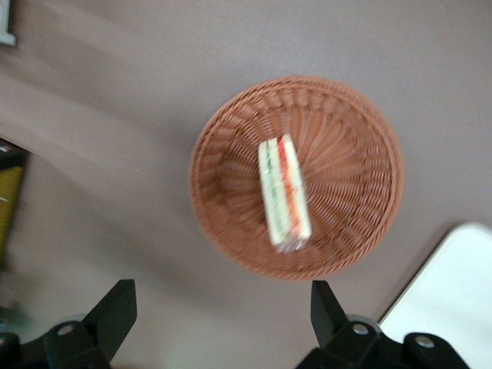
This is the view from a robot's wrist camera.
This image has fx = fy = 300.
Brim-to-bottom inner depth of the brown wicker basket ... 4.4 centimetres
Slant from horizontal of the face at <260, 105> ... 57 degrees
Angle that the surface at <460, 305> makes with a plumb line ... 89 degrees
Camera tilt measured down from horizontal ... 73 degrees
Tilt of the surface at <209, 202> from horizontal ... 57 degrees
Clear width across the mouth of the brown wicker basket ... 27.5 centimetres
